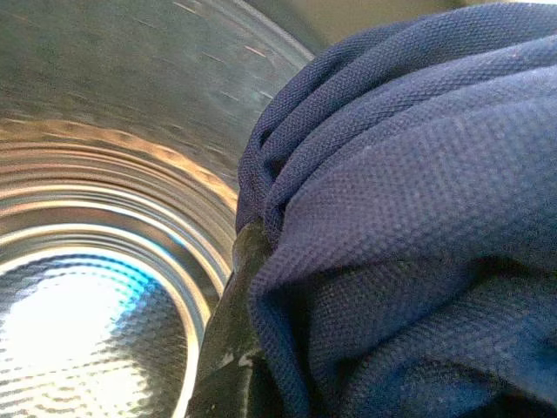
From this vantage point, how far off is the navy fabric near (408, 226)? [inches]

1.9 inches.

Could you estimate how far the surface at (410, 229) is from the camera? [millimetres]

48 millimetres.

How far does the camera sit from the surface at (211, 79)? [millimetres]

337 millimetres.

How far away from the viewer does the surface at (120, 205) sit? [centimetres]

48.9 centimetres.

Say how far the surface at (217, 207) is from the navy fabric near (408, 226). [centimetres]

47.9 centimetres.

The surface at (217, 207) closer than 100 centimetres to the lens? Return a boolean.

True

